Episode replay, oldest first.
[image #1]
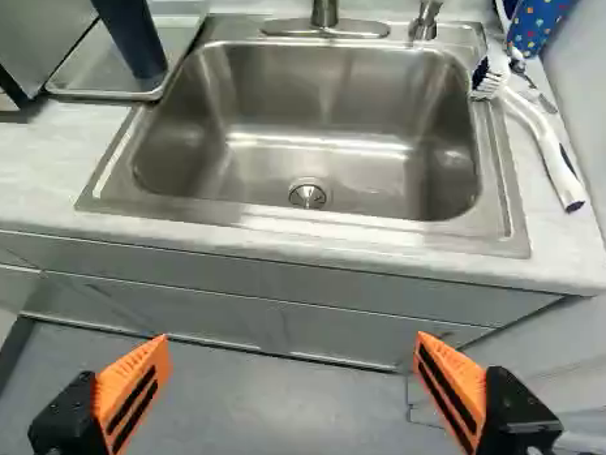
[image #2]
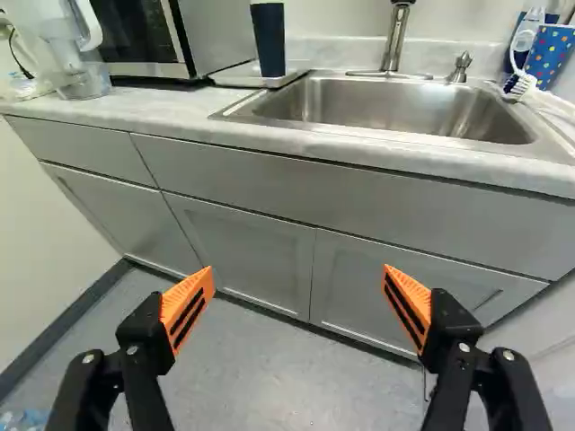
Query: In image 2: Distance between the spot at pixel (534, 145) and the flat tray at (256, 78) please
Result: 591 mm
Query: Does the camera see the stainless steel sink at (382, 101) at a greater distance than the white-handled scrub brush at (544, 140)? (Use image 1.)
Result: Yes
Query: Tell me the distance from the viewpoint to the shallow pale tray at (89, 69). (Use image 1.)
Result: 651 mm
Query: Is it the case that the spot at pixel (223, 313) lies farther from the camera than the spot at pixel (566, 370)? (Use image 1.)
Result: Yes
